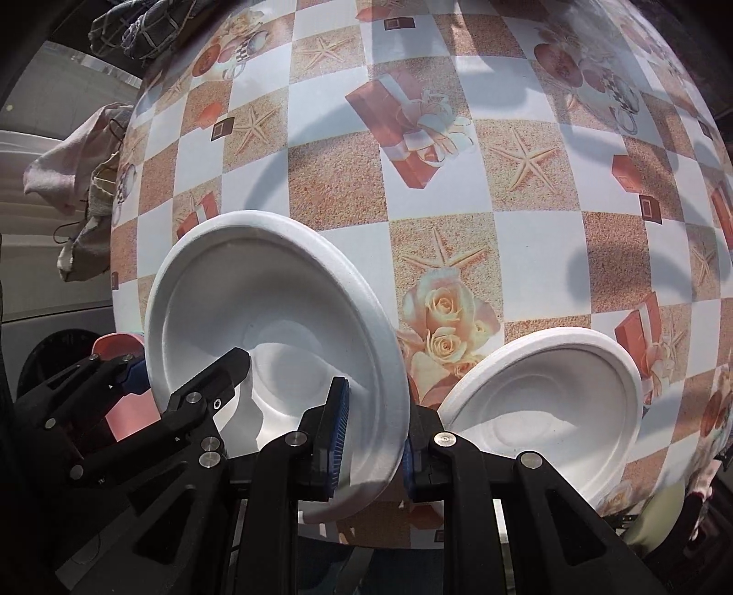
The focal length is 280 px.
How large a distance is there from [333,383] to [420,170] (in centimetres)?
12.8

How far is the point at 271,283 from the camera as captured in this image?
124mm

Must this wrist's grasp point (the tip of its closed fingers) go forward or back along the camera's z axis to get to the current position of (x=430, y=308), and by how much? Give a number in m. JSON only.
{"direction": "forward", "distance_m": 0.031}

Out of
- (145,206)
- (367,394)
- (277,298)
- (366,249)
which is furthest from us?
(145,206)

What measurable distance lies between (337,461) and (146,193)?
11.77 inches

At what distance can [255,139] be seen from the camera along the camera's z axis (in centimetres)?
17.1

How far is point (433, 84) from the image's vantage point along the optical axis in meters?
0.142

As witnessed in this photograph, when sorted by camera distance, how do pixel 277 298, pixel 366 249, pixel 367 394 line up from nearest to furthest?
pixel 367 394
pixel 277 298
pixel 366 249

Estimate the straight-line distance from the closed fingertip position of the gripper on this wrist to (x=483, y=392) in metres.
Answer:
0.069

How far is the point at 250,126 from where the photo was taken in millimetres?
171

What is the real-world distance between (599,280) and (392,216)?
0.454ft

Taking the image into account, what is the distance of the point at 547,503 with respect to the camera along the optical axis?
0.149ft

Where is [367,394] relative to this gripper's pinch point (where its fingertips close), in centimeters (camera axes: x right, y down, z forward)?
(-0.2, -0.4, -2.1)

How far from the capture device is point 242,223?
3.52 inches

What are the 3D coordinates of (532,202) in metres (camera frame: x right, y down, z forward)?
(0.097, -0.066, 0.139)

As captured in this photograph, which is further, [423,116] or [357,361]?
[423,116]

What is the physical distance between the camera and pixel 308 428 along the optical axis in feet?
0.276

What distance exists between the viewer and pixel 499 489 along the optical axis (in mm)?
61

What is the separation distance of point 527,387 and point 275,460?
0.148 metres

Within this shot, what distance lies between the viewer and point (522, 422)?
153 millimetres

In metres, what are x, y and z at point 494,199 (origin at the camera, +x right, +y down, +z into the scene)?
(0.073, -0.066, 0.145)

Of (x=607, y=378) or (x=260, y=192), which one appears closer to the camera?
(x=607, y=378)

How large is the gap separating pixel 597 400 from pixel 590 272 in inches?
3.19

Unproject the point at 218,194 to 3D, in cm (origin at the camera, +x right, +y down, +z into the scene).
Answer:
(-11.6, -9.1, 18.2)

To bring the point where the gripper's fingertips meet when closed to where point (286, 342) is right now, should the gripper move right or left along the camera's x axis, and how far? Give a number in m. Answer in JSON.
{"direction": "left", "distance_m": 0.041}

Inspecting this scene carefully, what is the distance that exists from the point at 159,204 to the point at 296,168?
152 millimetres
